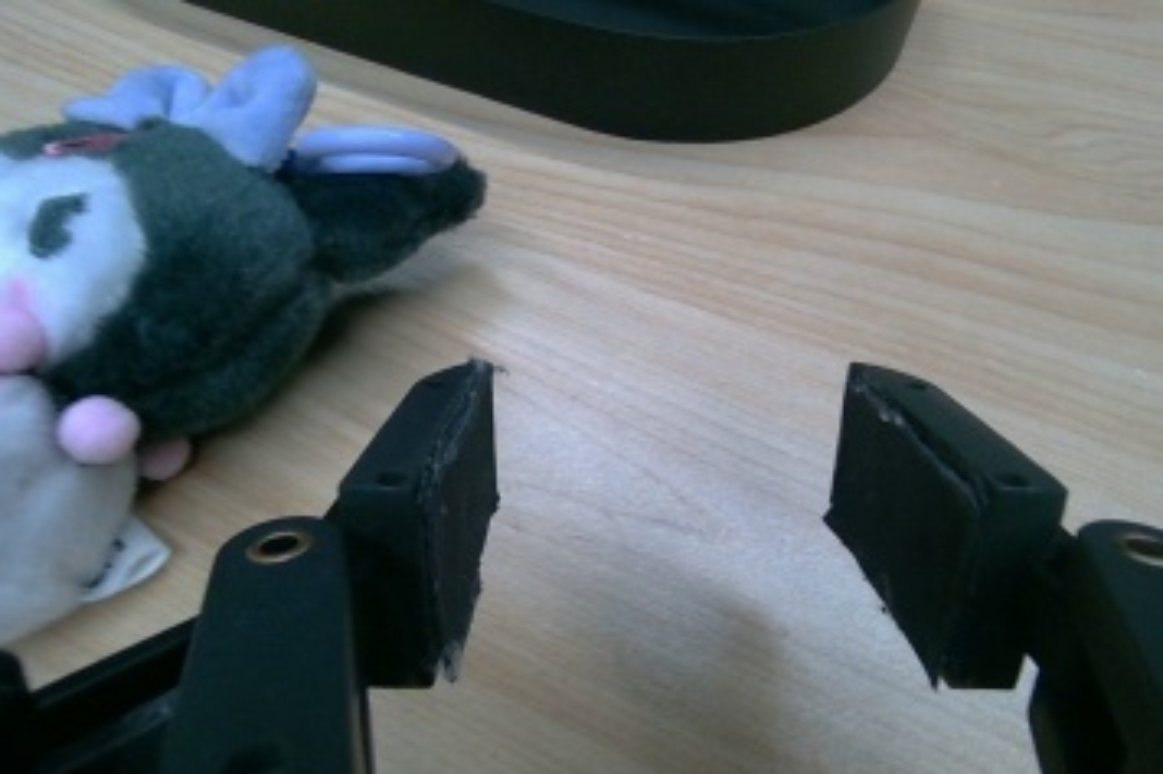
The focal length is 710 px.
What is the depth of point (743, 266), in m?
0.168
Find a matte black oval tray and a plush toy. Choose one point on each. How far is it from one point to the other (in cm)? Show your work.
Matte black oval tray: pixel (674, 70), depth ~ 17.4 cm
Plush toy: pixel (174, 230), depth ~ 11.0 cm
Offset in the image plane ~ 10.0 cm
Depth offset = 17.4 - 11.0 = 6.4 cm
Total distance = sqrt(offset in the image plane**2 + depth offset**2) = sqrt(10.0**2 + 6.4**2) = 11.9 cm
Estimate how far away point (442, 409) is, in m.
0.089
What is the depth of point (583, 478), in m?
0.137
